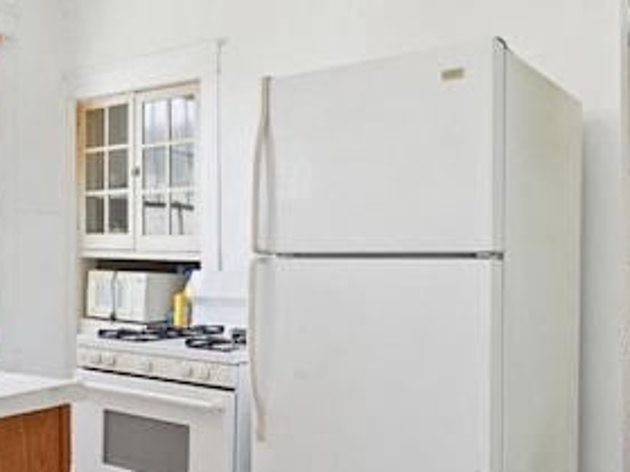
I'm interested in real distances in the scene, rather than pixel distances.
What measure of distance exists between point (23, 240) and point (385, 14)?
2.16 m

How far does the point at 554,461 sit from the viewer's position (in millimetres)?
1997

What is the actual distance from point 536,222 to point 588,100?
2.23 ft

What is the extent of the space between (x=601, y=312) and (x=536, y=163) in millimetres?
688

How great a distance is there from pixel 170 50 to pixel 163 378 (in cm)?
174

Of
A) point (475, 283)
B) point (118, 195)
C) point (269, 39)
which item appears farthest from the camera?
point (118, 195)

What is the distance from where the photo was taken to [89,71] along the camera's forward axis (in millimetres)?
3790

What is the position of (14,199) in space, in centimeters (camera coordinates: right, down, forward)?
(-151, -18, 364)

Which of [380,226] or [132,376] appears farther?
[132,376]

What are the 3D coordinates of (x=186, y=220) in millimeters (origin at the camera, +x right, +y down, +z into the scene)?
(-611, -70, 3420)

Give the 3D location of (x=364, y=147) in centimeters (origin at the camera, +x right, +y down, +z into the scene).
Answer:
(13, -23, 186)

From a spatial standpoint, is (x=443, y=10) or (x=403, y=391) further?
(x=443, y=10)

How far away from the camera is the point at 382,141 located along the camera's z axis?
1.83 metres

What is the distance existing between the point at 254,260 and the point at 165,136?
1.65 metres

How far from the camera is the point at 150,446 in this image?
7.92 ft

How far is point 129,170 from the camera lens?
3658 millimetres

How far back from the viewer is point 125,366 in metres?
2.50

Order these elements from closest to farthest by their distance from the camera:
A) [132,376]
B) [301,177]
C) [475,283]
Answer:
[475,283] < [301,177] < [132,376]

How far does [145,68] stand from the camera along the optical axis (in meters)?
3.54

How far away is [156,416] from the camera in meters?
2.38

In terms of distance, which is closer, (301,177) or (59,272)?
(301,177)

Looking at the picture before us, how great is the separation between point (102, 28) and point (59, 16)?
0.29 meters

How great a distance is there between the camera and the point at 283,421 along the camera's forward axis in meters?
1.99
